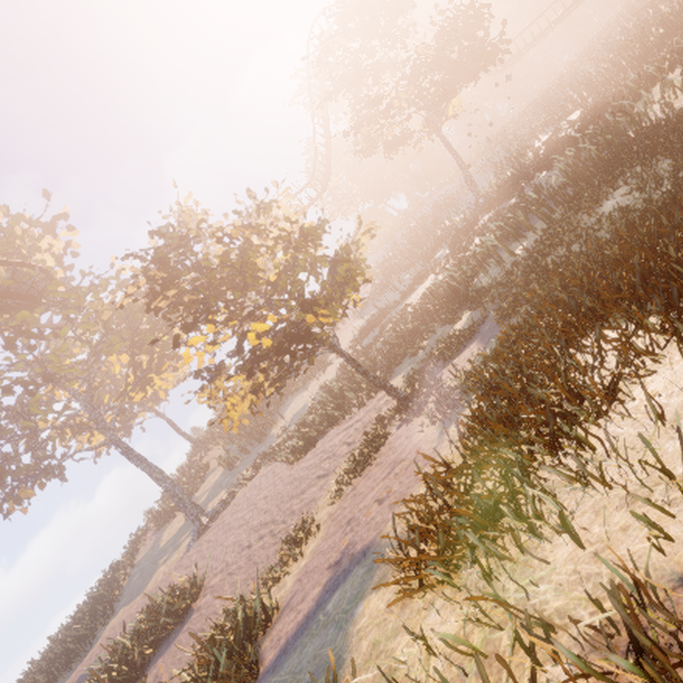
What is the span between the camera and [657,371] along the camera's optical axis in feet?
12.2

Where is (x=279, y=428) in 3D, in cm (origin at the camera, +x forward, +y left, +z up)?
(3045, 351, -505)

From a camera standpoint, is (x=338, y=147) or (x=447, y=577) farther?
(x=338, y=147)

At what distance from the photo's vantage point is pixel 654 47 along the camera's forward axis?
906 inches

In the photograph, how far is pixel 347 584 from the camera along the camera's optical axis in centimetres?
668

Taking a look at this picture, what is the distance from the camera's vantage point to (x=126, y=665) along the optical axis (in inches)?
574

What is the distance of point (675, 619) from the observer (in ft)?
6.68

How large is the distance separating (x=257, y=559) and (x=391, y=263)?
28.2 m

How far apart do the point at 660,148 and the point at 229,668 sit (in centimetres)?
1373

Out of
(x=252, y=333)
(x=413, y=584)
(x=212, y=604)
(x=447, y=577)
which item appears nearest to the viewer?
(x=447, y=577)

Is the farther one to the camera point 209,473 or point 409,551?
point 209,473

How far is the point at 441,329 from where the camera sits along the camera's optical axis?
16.3 m

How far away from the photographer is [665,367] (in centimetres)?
369

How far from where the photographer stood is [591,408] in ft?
12.3

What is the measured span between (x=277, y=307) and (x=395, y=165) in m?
55.5

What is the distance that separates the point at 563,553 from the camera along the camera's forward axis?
3019 millimetres

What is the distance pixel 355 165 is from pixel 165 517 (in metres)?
44.4

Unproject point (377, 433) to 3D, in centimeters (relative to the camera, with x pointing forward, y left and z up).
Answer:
(1335, -101, -240)

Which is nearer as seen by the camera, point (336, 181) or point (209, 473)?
point (209, 473)

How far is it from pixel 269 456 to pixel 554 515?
21615mm

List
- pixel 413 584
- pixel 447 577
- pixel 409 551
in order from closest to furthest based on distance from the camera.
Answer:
pixel 447 577, pixel 413 584, pixel 409 551

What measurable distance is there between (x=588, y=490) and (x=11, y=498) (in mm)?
31920

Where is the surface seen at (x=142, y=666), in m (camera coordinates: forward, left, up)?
(14.45, 5.16, -8.56)
